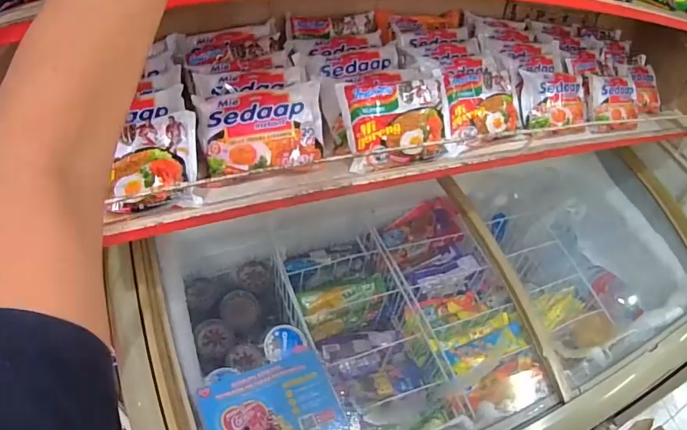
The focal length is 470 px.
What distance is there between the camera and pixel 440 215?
1031mm

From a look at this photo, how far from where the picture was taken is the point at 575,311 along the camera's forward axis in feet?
3.07

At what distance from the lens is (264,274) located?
0.95m

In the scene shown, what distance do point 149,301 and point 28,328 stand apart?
474 mm

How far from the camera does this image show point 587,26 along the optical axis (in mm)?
871

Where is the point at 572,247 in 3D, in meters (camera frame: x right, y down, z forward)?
(0.549, 0.073, 1.037)

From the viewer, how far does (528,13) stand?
0.82 meters

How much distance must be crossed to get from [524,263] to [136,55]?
3.493 ft

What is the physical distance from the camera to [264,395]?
1.856 feet

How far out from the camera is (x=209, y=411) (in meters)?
0.54

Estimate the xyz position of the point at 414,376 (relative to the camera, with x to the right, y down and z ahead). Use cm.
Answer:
(13.3, 30.3, 84.5)

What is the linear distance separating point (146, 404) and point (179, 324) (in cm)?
18.6

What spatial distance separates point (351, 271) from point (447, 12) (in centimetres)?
55.5

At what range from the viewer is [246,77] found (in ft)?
1.79

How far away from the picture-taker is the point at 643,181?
95.5cm

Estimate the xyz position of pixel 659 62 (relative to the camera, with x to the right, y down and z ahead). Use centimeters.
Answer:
(71.0, -35.3, 84.9)
